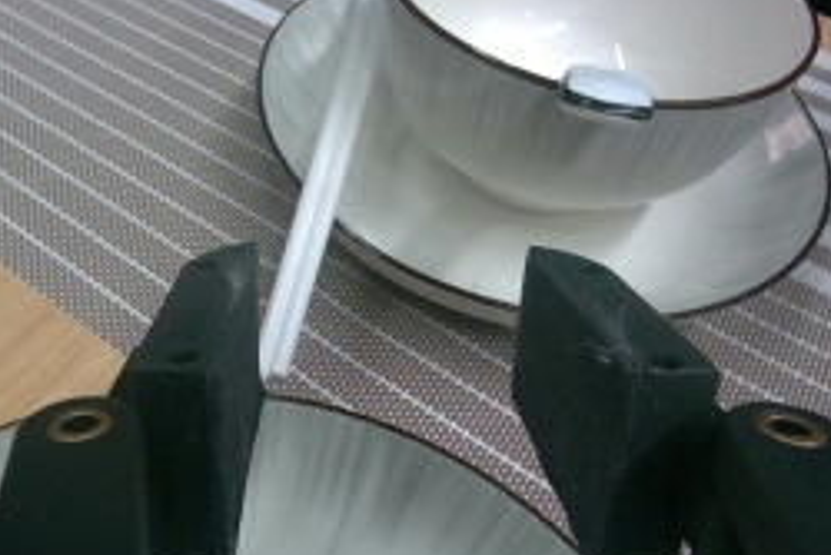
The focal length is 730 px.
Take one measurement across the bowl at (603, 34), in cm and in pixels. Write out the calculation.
Actual span ≈ 10.7 cm
Edges: (390, 49), (812, 49)
Span in pixels = 812 - 390 = 422 px
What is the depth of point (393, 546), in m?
0.147
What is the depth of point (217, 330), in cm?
8.3
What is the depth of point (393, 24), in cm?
19.1
